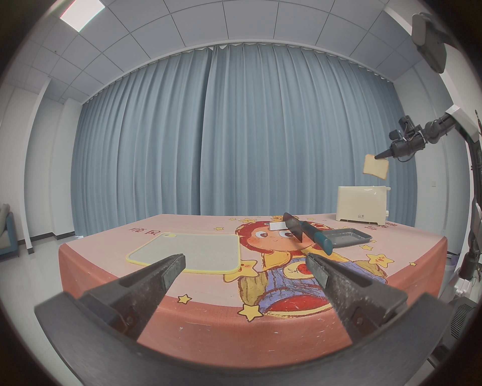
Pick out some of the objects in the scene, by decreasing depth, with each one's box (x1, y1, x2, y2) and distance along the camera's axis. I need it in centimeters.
1. knife with green handle: [283, 213, 333, 255], 33.9 cm
2. gray rectangular tray: [323, 228, 372, 248], 30.7 cm
3. white cutting board: [126, 232, 240, 274], 27.1 cm

